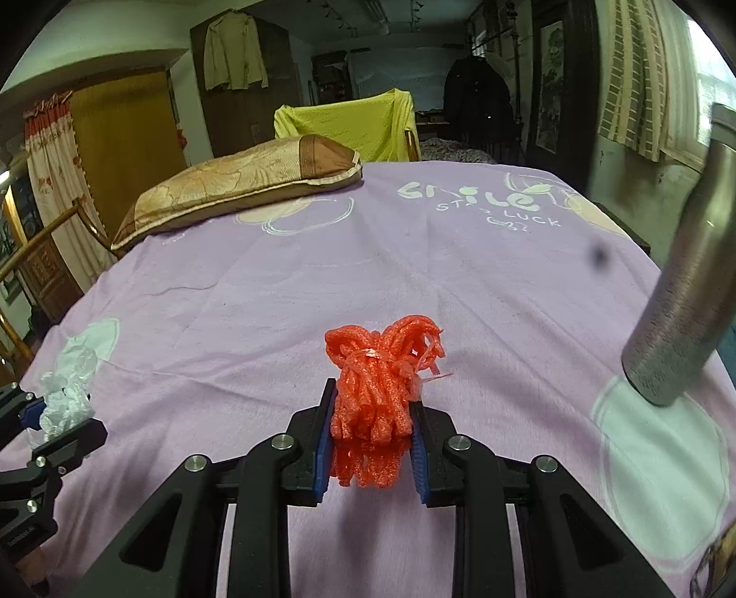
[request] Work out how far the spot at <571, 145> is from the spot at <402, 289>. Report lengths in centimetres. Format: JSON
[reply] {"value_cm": 162.0}
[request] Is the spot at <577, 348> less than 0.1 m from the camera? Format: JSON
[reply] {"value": false}
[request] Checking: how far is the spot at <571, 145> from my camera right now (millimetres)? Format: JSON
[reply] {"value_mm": 1131}
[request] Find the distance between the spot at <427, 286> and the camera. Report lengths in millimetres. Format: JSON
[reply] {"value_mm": 255}
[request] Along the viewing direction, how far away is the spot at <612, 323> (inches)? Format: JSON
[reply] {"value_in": 7.4}
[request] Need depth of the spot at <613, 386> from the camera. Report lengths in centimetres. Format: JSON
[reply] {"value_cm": 14.1}
